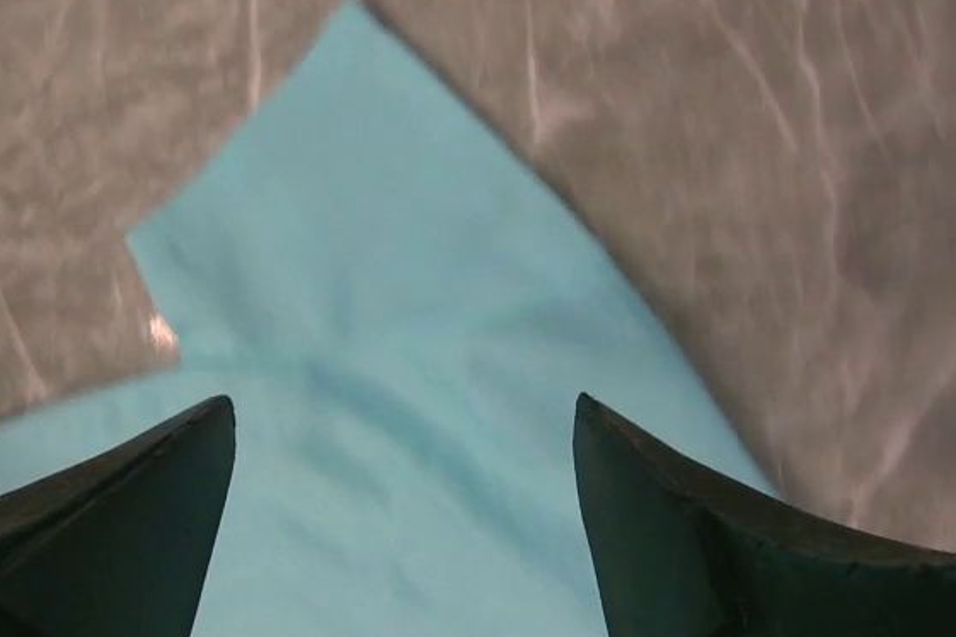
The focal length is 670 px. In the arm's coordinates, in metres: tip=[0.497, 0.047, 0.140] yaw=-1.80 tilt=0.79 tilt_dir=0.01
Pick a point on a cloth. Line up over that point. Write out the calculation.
Cloth: pixel (401, 309)
Spot straight below the gripper: (488, 340)
Gap right in the image ≈ -0.037 m
Gap up in the image ≈ 0.012 m
Image right, in the arm's axes = (cos(yaw), sin(yaw)) = (cos(-1.80), sin(-1.80)) = (-0.227, -0.974)
Image up, in the arm's axes = (-sin(yaw), cos(yaw)) = (0.974, -0.227)
Move = gap right · image right + gap up · image up = -0.037 · (-0.227, -0.974) + 0.012 · (0.974, -0.227) = (0.020, 0.033) m
New position = tip + move = (0.497, 0.047) + (0.020, 0.033) = (0.517, 0.080) m
Length of the move = √(0.020² + 0.033²) = 0.039 m
Lined up before moving (within 0.02 m)? 0.039 ≥ 0.02, so no
